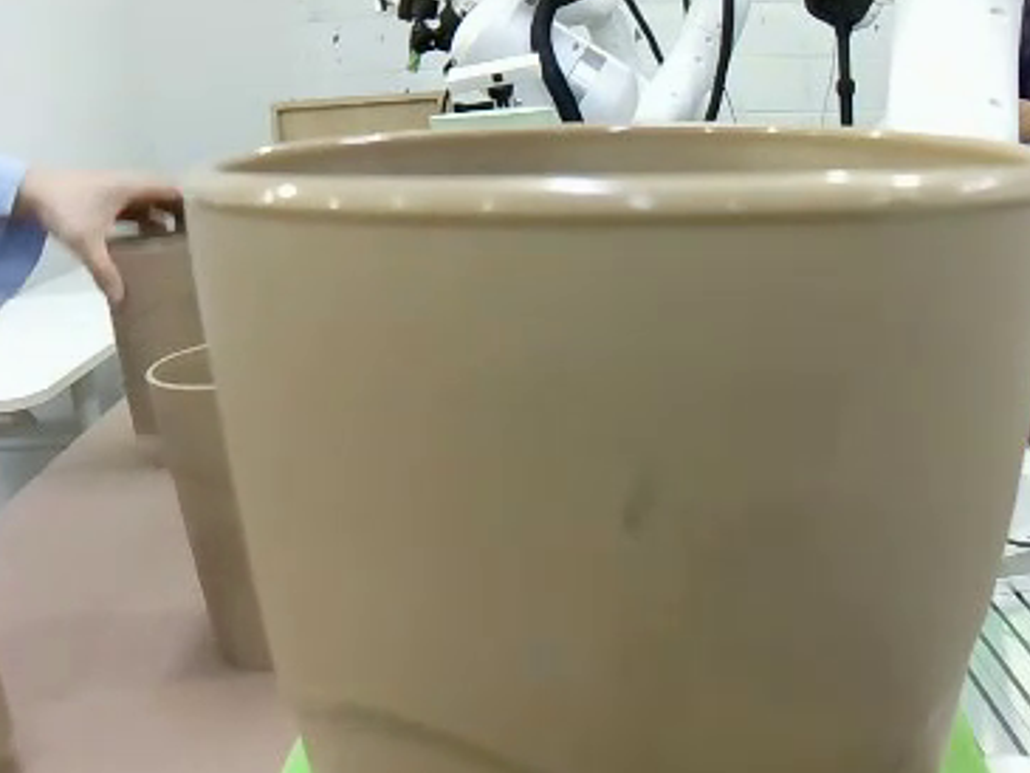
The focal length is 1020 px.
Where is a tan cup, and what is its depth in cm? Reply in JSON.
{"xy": [187, 410], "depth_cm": 46.0}
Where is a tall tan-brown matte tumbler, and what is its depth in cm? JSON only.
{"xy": [156, 317], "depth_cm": 75.9}
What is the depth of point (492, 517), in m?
0.07
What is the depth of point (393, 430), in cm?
7.1
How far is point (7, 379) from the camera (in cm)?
113.1
